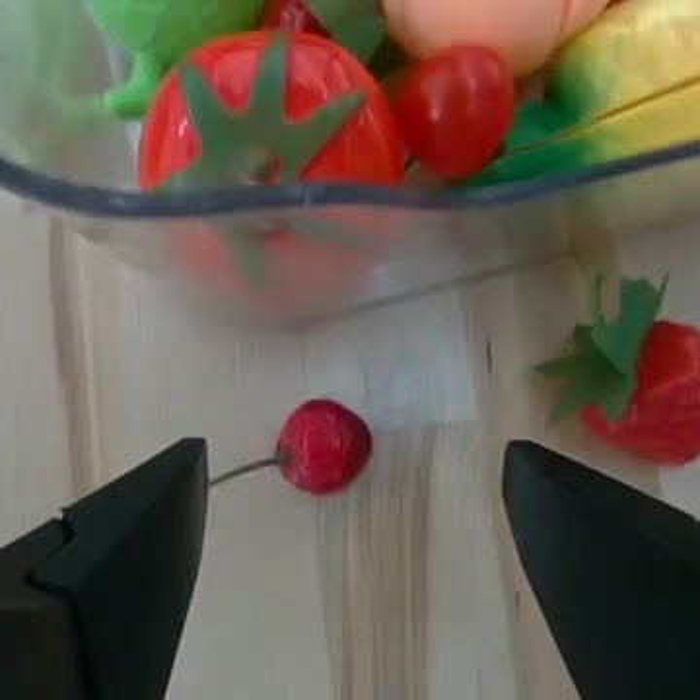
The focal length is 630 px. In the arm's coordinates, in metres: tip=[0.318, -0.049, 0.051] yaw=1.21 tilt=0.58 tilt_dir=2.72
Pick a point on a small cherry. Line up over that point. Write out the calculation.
Small cherry: at (325, 446)
Going straight down, the gripper lands at: (336, 477)
Gap right in the picture ≈ -0.003 m
Gap up in the picture ≈ 0.007 m
Picture right, in the arm's axes = (cos(yaw), sin(yaw)) = (cos(1.21), sin(1.21)) = (0.353, 0.936)
Picture up, in the arm's axes = (-sin(yaw), cos(yaw)) = (-0.936, 0.353)
Move = gap right × picture right + gap up × picture up = -0.003 × (0.353, 0.936) + 0.007 × (-0.936, 0.353) = (-0.008, 0.000) m
New position = tip + move = (0.318, -0.049) + (-0.008, 0.000) = (0.310, -0.049) m
Length of the move = √((-0.008)² + 0.000²) = 0.008 m
Lined up to begin with (within 0.02 m)? 0.008 < 0.02, so yes
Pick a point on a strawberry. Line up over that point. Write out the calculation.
Strawberry: at (654, 389)
Going straight down, the gripper lands at: (336, 477)
Gap right in the picture ≈ 0.067 m
Gap up in the picture ≈ 0.018 m
Picture right, in the arm's axes = (cos(yaw), sin(yaw)) = (cos(1.21), sin(1.21)) = (0.353, 0.936)
Picture up, in the arm's axes = (-sin(yaw), cos(yaw)) = (-0.936, 0.353)
Move = gap right × picture right + gap up × picture up = 0.067 × (0.353, 0.936) + 0.018 × (-0.936, 0.353) = (0.007, 0.069) m
New position = tip + move = (0.318, -0.049) + (0.007, 0.069) = (0.325, 0.020) m
Length of the move = √(0.007² + 0.069²) = 0.069 m
Lined up to begin with (within 0.02 m)? 0.069 ≥ 0.02, so no
